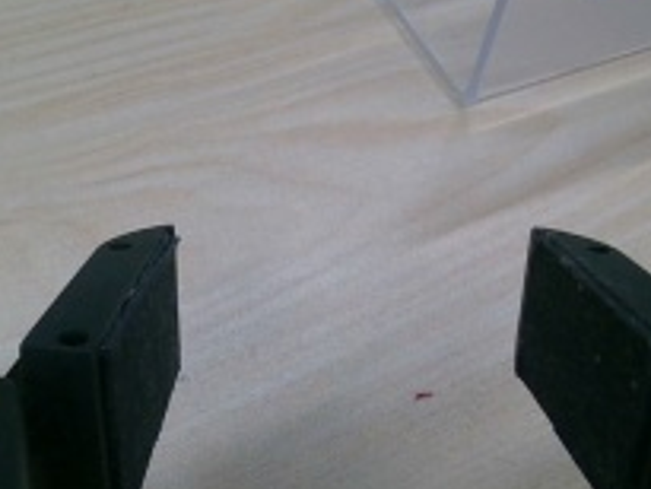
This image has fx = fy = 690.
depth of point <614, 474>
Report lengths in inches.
I'd say 3.2 inches.
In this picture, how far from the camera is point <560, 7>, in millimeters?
Approximately 160 millimeters.
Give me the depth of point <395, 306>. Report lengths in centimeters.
I'd say 14.5 centimeters.
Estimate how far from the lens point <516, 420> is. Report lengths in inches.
The depth is 5.3 inches.
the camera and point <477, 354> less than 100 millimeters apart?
no
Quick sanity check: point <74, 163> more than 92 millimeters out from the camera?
yes
